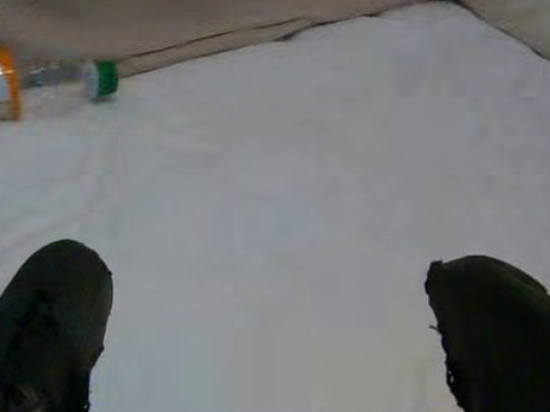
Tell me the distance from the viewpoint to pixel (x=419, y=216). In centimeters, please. The depth is 45.9 cm.
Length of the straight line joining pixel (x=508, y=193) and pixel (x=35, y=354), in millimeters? Approximately 549 mm.
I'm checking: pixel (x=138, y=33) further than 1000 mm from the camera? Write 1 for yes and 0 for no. 0
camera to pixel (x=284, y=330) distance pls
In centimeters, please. I'd say 31.5 cm.
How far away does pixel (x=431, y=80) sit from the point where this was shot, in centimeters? Pixel (x=431, y=80) sits about 69.9 cm away.
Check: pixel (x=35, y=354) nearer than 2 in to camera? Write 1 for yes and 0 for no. 0
